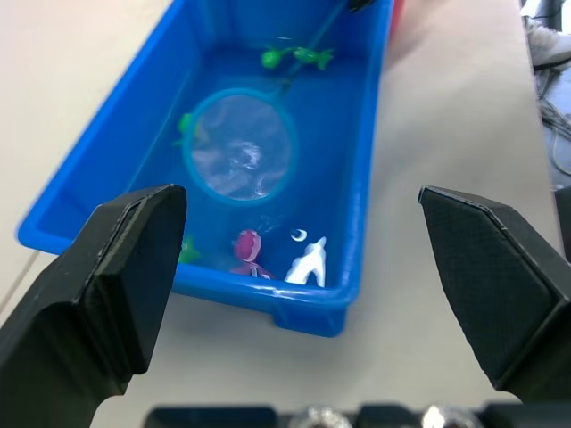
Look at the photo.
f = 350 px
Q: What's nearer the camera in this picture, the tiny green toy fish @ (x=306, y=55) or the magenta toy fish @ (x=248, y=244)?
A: the magenta toy fish
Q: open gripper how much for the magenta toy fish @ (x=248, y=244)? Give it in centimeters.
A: roughly 1.7 centimeters
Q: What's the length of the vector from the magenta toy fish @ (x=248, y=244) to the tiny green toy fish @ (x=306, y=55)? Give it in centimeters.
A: roughly 19.2 centimeters
